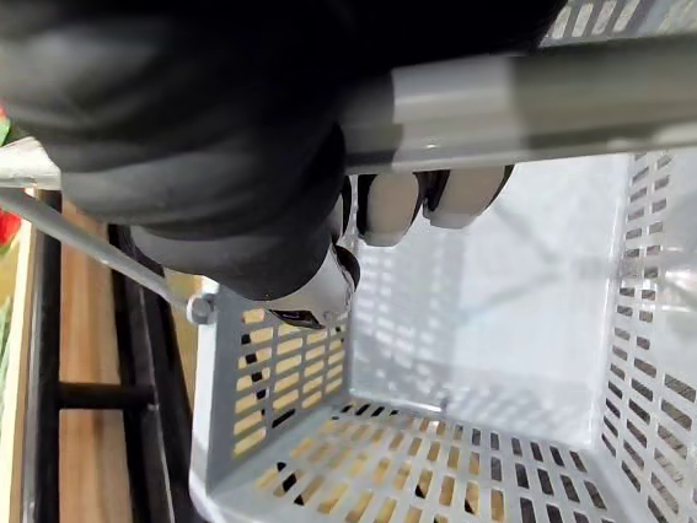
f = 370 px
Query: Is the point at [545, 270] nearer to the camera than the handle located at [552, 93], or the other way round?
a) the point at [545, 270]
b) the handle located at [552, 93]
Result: b) the handle located at [552, 93]
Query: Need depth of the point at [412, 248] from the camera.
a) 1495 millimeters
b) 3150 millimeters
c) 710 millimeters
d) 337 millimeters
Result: d) 337 millimeters
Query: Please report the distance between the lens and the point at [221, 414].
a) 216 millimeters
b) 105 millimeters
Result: a) 216 millimeters
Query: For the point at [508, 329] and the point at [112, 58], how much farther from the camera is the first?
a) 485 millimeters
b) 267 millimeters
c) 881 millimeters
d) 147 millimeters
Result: b) 267 millimeters
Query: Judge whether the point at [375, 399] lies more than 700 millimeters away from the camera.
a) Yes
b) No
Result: b) No
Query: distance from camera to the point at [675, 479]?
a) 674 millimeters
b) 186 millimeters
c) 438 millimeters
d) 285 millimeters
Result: b) 186 millimeters
